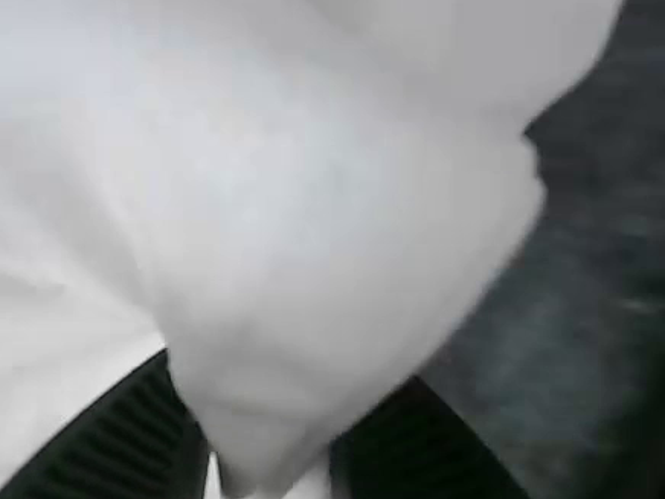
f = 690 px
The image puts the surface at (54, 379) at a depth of 0.177 metres.
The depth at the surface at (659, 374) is 0.167 metres.
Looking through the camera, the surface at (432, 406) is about 0.125 metres away.
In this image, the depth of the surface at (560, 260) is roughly 0.151 metres.
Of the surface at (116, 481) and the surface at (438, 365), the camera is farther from the surface at (438, 365).
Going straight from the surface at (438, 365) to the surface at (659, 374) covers 0.051 metres.
